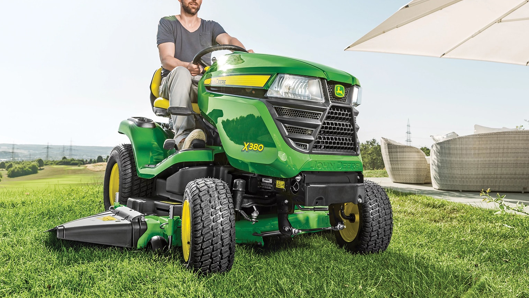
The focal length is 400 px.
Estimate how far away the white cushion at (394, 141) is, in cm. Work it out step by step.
Edge pixels: (380, 137), (405, 145)
Real span ≈ 39.3 cm
Apparent span = √((405 - 380)² + (145 - 137)²) = 26 px
Distance from the camera = focal length × real span / apparent span = 400 × 39.3 / 26 = 604.6 cm
